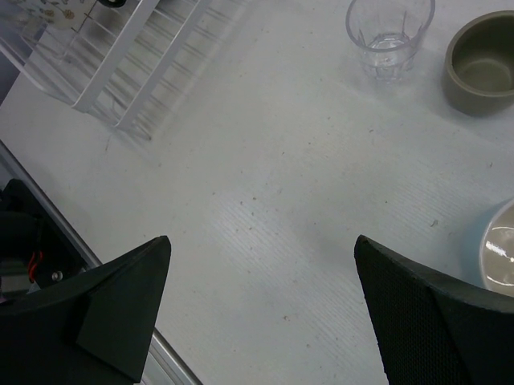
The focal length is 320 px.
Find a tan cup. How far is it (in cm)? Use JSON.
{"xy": [479, 63], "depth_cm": 26.6}
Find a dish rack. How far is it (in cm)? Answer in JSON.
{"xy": [104, 68], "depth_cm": 29.5}
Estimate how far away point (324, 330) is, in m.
0.289
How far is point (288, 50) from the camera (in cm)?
34.3
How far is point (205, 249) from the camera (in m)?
0.347
